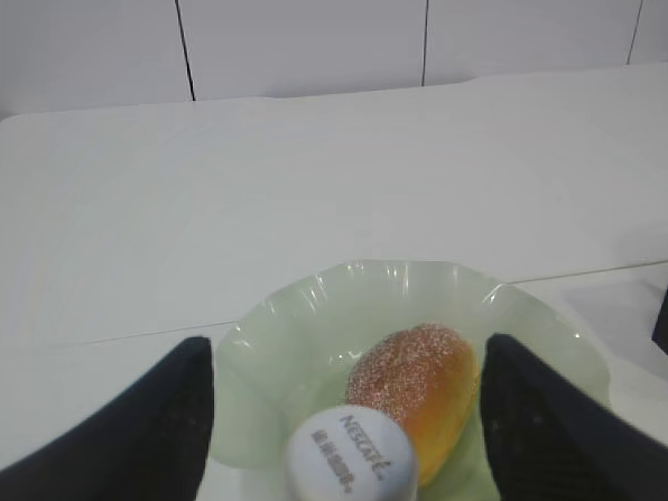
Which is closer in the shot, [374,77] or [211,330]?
[211,330]

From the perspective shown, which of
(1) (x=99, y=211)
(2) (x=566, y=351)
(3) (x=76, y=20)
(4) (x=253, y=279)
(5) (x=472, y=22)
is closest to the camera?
(2) (x=566, y=351)

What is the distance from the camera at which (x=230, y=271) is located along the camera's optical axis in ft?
1.623

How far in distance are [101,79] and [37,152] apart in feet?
0.599

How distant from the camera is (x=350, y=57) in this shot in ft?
3.015

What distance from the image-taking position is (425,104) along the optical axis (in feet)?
2.869

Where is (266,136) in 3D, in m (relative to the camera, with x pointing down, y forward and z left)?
(-0.163, 0.782, 0.097)

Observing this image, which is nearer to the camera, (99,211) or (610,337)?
(610,337)

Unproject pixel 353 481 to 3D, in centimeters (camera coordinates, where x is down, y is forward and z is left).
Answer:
(5.2, 12.7, -0.4)

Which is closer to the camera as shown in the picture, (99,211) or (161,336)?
(161,336)

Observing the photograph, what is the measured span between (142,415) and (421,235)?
463 mm

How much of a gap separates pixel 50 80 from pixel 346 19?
474 mm

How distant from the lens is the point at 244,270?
1.626 feet

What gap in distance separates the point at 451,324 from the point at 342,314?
75 mm

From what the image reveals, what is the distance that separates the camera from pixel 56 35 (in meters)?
0.821

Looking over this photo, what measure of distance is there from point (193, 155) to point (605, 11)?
77.3 cm

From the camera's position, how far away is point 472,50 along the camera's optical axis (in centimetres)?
96.5

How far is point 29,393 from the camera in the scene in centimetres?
38.1

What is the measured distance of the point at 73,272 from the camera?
0.502m

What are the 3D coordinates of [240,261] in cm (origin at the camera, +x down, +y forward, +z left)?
(1.0, 50.8, 8.6)

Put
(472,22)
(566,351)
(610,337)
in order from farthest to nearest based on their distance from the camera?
(472,22) > (610,337) > (566,351)

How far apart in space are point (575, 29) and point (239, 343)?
36.46 inches

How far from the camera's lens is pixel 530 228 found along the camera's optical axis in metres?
0.540
